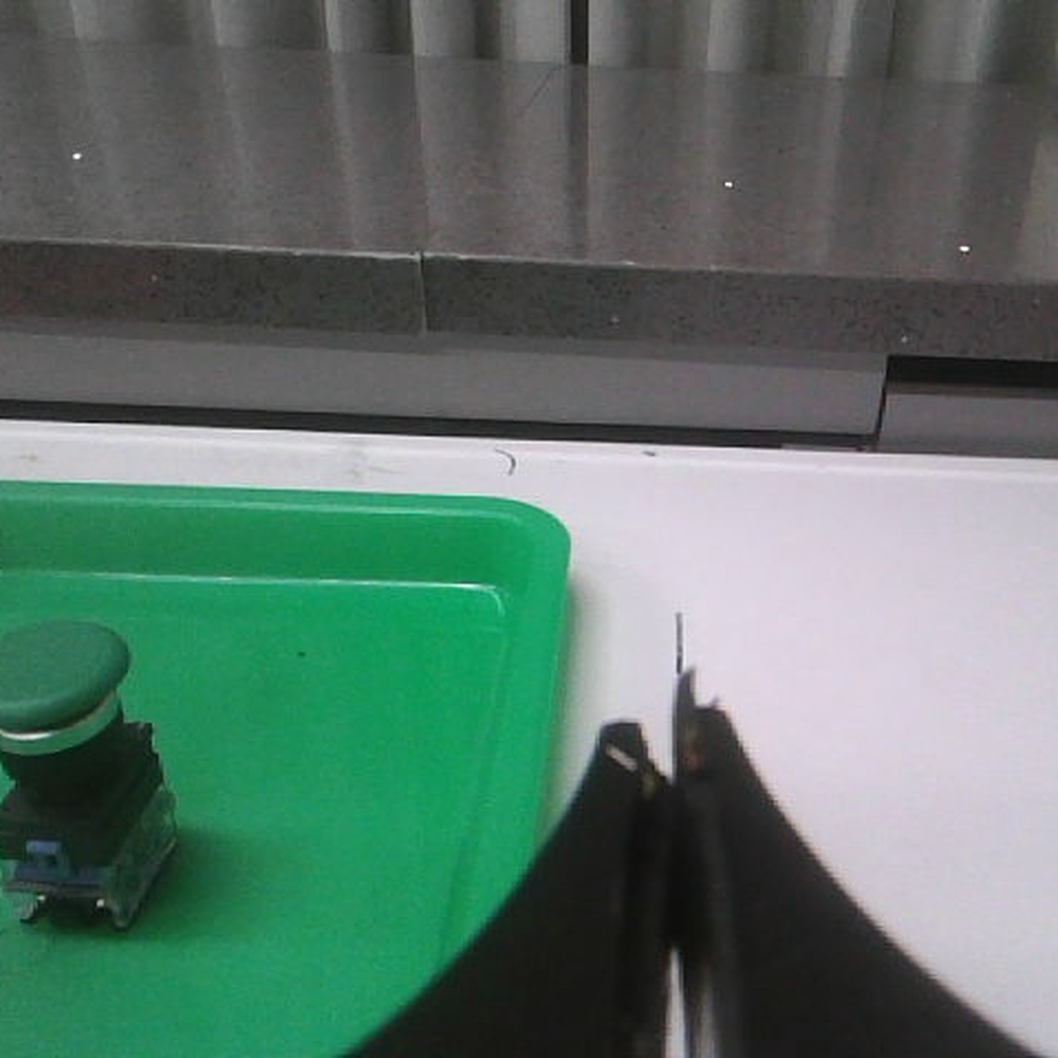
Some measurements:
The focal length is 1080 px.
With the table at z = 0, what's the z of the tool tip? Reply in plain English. To bring its tips level with the table, the hand must descend 16.0 centimetres.
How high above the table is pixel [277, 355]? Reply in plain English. Measured up from the table, pixel [277, 355] is at 3.8 centimetres.
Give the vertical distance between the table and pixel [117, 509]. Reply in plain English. Relative to the table, the height of pixel [117, 509] is 2.9 centimetres.
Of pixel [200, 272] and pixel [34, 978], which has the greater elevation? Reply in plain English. The one that's higher is pixel [200, 272].
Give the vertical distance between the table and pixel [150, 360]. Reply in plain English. Pixel [150, 360] is 3.2 centimetres above the table.
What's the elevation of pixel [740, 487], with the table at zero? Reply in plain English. Relative to the table, the height of pixel [740, 487] is 0.0 centimetres.
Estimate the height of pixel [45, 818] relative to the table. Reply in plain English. Pixel [45, 818] is 4.3 centimetres above the table.
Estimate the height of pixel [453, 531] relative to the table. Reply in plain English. Pixel [453, 531] is 2.3 centimetres above the table.
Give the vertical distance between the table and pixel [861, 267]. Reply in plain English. Relative to the table, the height of pixel [861, 267] is 9.2 centimetres.
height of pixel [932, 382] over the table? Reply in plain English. Measured up from the table, pixel [932, 382] is at 3.4 centimetres.
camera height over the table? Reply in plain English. The lens's height over the table is 24.5 centimetres.
